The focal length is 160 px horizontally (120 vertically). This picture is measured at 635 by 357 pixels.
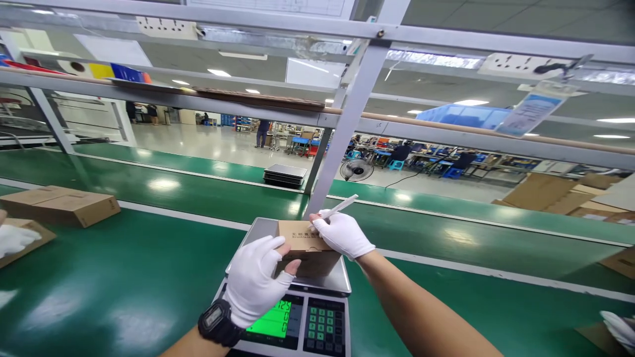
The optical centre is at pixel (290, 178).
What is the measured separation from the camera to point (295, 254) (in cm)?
28.6

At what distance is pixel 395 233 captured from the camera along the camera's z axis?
2.483 ft

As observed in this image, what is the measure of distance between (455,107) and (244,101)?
1.731ft

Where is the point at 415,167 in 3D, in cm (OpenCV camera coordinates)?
(582.0, -67.2, 724.8)

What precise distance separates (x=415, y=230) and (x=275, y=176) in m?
0.849

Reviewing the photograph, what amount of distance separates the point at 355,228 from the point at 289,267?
0.467ft

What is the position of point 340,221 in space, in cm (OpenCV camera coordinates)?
(9.0, 10.5, 28.6)

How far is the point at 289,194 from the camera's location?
1028mm

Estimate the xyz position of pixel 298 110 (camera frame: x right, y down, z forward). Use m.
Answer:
(0.017, -0.226, 0.391)

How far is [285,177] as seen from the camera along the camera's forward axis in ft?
3.316

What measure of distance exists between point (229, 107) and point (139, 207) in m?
0.635

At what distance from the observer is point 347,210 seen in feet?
2.799

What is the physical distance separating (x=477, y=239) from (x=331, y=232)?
1018 millimetres

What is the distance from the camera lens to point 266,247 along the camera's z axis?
26.3 cm

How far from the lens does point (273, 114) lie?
411mm

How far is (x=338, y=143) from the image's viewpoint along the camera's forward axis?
1.281 ft

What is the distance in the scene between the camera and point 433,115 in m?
0.440
